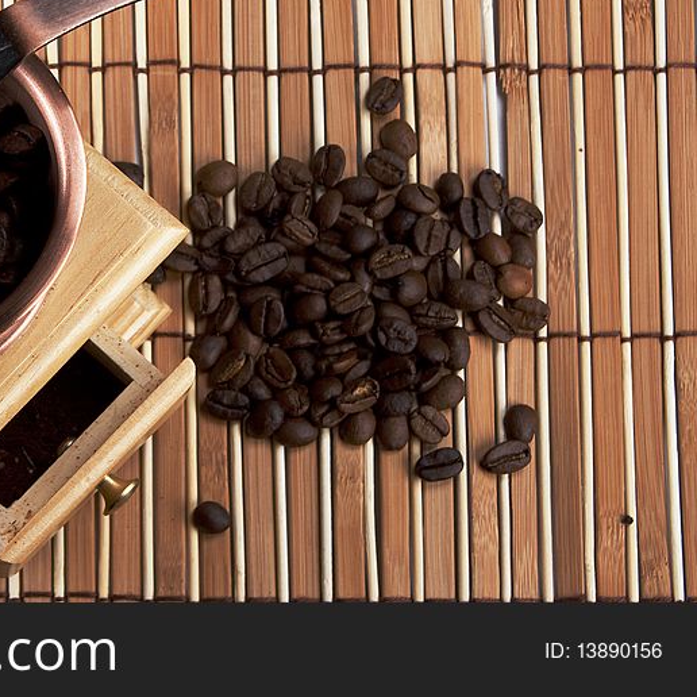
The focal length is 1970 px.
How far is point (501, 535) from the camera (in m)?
0.543
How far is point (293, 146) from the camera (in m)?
0.549
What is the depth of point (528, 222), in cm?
54.2
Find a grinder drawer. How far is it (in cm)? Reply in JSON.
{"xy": [76, 470], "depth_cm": 46.4}
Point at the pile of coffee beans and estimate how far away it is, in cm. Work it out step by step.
Pixel: (355, 295)
Endpoints: (188, 295), (547, 308)
Size in the image = sqrt((547 - 188)^2 + (308 - 295)^2) = 359 px
True size ≈ 9.7 cm
Depth = focal length * true size / size in the image = 1970 * 9.7 / 359 = 53.2 cm
